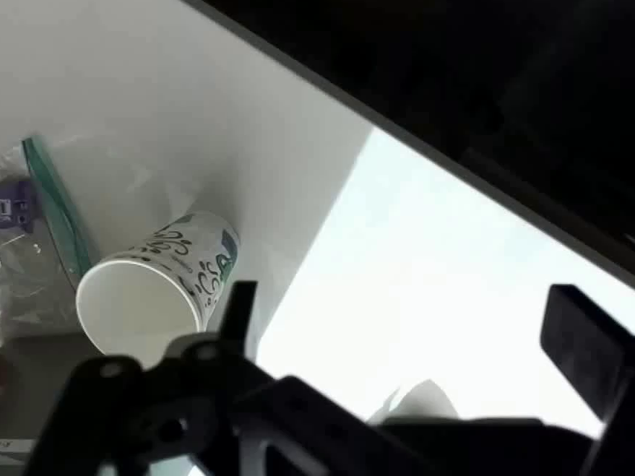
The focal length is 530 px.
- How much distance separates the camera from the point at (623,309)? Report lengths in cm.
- Roughly 40.9cm.
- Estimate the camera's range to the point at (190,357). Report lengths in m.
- About 0.112m from the camera.
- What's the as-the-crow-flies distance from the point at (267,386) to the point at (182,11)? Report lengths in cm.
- 35.5cm
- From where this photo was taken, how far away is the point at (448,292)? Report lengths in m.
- Approximately 0.432m.
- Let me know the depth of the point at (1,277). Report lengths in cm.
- The point at (1,277) sits about 49.5cm away.
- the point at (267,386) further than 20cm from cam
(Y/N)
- N
